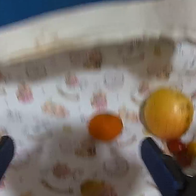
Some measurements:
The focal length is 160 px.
The smooth little orange seen at [106, 127] is approximately 5.1 cm in width.
Of the small yellow fruit seen at [90, 189] and the smooth little orange seen at [106, 127], nearest the camera position is the small yellow fruit.
Straight-line distance, the small yellow fruit seen at [90, 189] to the smooth little orange seen at [106, 127]: 8.9 cm.
